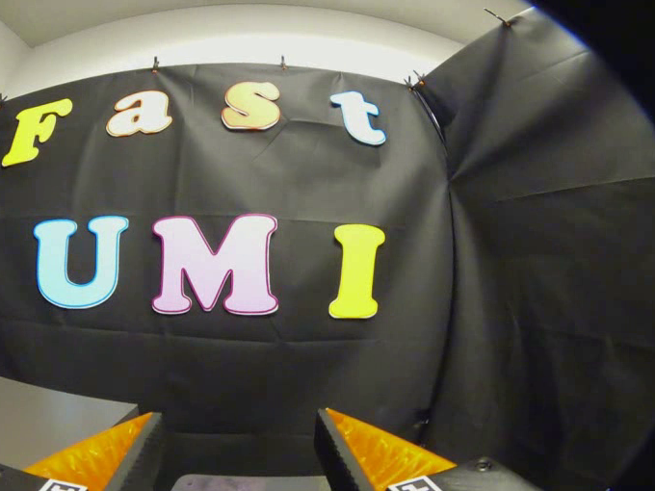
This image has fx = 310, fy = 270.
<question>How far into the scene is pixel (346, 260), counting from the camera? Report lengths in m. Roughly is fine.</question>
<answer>0.89 metres</answer>
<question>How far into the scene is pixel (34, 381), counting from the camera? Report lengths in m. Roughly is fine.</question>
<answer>0.55 metres</answer>
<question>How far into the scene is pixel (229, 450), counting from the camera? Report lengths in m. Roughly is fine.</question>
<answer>0.71 metres</answer>
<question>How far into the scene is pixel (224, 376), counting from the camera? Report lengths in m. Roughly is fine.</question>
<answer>0.75 metres</answer>
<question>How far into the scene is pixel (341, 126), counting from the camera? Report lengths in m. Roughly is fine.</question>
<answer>0.98 metres</answer>
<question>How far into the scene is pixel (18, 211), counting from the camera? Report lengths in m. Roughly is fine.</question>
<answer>0.61 metres</answer>
